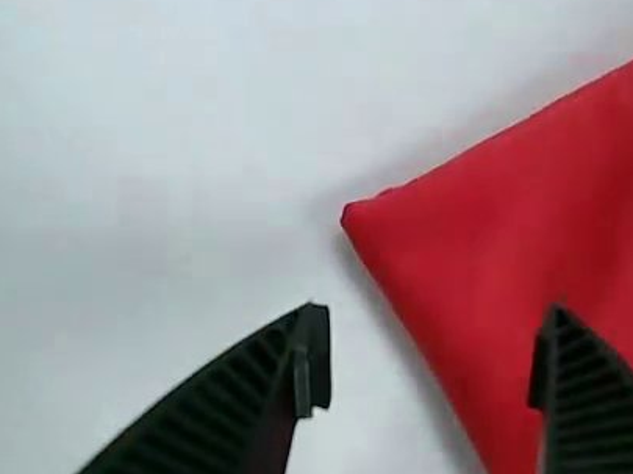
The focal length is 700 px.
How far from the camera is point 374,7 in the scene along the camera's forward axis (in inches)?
7.52

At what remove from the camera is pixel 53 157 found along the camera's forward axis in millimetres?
213

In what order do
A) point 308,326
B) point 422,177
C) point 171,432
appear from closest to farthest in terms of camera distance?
1. point 171,432
2. point 308,326
3. point 422,177

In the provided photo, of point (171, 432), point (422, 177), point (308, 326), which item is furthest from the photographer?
point (422, 177)

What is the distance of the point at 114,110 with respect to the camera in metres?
0.208

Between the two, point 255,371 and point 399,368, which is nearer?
point 255,371

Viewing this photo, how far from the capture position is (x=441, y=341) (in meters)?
0.190

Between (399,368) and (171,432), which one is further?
(399,368)

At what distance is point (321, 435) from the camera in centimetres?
21.4

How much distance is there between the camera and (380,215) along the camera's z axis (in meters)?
0.187

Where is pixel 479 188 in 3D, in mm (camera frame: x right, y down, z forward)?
(43, -13, 185)

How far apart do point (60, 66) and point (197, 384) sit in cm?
13.5

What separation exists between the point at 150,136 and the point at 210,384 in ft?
0.382

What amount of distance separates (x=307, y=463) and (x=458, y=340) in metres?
0.064

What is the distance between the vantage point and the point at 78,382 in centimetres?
22.3

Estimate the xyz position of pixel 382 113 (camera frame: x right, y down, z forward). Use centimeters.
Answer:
(1.8, -3.4, 19.5)

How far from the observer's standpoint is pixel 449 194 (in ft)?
0.610

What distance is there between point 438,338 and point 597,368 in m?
0.084

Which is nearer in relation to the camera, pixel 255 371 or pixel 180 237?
pixel 255 371

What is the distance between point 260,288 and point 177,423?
110 mm

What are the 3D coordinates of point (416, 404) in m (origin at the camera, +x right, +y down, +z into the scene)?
(0.030, 0.050, 0.208)

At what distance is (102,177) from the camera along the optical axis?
0.693 ft
